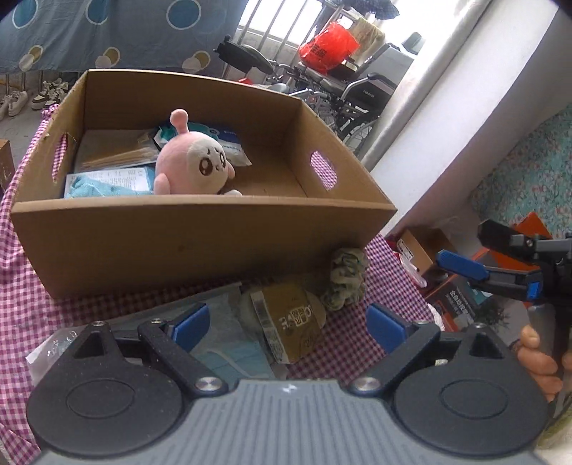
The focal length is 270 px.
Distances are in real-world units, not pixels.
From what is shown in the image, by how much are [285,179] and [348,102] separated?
1.001 meters

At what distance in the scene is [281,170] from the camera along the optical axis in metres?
0.461

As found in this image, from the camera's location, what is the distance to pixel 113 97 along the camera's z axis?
0.288m

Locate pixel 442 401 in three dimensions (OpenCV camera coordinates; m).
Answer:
(0.033, 0.034, 0.043)

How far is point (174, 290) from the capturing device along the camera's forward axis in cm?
24.5

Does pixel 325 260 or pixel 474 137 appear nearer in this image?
pixel 325 260

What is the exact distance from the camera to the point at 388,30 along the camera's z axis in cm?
146.7

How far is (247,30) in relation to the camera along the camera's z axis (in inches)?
53.73

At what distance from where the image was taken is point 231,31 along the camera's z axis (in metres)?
1.281

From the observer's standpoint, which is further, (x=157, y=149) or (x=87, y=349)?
(x=157, y=149)

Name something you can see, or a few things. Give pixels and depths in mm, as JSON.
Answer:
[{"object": "brown packet", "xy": [286, 318], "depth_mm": 248}, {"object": "open cardboard box", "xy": [200, 236], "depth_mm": 201}, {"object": "blue mask", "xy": [222, 347], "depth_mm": 226}, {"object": "red bag", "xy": [329, 47], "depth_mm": 1148}, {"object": "pink plush toy", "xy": [195, 163], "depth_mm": 267}, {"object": "wheelchair", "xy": [358, 89], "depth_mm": 1136}]

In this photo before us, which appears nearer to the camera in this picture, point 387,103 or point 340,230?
point 340,230

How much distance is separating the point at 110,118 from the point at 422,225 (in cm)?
132.2

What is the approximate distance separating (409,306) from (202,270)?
324 mm

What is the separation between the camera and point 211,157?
27.9 centimetres

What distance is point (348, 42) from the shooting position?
3.720 ft

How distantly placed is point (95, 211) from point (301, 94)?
116.8 centimetres

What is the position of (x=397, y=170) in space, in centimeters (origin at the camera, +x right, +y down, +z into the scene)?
(48.6, -31.7, 107.9)
